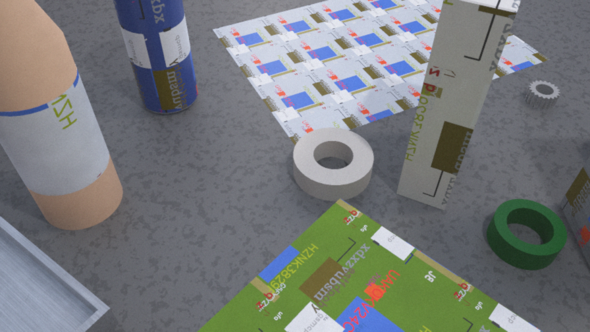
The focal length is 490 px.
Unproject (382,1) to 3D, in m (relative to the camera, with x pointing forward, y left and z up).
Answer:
(0.599, -0.106, 0.199)

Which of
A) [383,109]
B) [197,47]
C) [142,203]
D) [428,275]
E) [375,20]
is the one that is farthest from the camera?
[375,20]

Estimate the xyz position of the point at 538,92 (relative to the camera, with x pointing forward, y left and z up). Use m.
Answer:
(0.460, -0.226, 0.068)

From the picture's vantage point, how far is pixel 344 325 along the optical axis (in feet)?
0.954

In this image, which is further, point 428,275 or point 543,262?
point 543,262

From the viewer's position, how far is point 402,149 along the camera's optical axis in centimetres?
42.6

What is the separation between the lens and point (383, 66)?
1.669 feet

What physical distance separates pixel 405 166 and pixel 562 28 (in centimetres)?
33.2

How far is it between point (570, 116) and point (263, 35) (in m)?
0.319

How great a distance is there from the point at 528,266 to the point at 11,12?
35.4cm

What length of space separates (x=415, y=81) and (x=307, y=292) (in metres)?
0.272

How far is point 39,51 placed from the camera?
272mm

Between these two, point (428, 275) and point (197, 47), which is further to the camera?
point (197, 47)

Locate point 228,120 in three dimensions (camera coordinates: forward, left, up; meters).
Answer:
(0.451, 0.060, 0.042)

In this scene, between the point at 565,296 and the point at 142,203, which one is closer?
the point at 565,296

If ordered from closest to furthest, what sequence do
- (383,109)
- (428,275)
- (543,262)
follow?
1. (428,275)
2. (543,262)
3. (383,109)

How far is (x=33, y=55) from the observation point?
0.886 ft

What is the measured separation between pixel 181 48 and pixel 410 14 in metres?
0.294

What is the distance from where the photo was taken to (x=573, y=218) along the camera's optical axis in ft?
1.202

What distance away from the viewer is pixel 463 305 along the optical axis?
0.300 meters

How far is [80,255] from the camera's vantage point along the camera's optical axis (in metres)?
0.352

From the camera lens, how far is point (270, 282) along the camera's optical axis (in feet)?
1.016

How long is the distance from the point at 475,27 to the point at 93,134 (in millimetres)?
249
